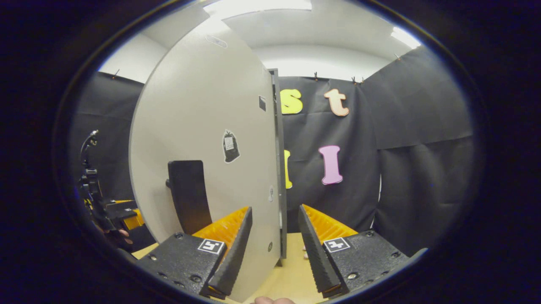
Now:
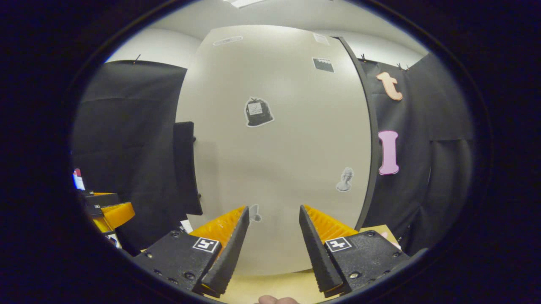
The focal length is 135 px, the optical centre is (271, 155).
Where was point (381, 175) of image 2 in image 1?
[325, 185]
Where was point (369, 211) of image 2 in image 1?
hidden
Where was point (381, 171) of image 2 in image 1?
[324, 181]
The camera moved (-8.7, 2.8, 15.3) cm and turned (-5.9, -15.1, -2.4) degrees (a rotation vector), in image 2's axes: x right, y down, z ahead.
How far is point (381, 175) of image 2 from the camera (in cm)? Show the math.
Match in image 1: (325, 185)
Lens distortion: too large to triangulate
Estimated depth ≈ 59.8 cm
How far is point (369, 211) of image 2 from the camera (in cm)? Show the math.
Match in image 1: hidden, so can't triangulate
Estimated depth ≈ 61.4 cm
